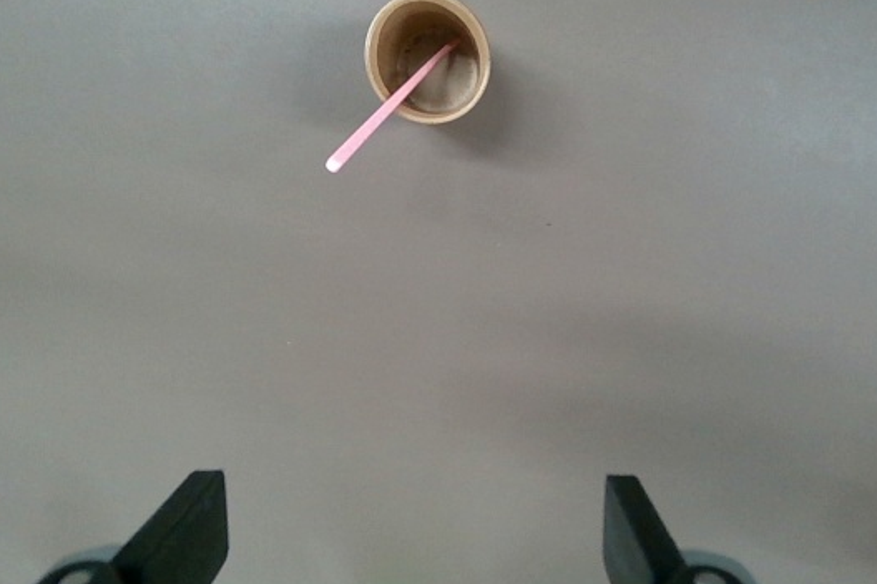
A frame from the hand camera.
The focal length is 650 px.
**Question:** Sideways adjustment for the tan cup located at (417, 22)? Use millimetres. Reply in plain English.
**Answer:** To line the gripper up with the tan cup located at (417, 22), it needs to move 20 mm left.

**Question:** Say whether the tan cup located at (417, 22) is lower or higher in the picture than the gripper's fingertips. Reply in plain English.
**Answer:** In the picture, the tan cup located at (417, 22) appears higher than the gripper's fingertips.

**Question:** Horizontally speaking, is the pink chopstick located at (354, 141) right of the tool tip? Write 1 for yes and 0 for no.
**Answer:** 0

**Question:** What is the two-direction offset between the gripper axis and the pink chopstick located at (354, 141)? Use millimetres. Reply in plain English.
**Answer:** To center the pink chopstick located at (354, 141) on the tool axis, the gripper moves 50 mm left and 101 mm up.

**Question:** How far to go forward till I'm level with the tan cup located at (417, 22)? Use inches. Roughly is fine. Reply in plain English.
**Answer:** The approach depth from the fingertips to the tan cup located at (417, 22) is about 13 in.

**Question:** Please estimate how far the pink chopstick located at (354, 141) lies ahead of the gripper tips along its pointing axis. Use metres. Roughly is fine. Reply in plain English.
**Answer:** Measured along the approach axis, the fingertips are short of the pink chopstick located at (354, 141) by 0.22 m.

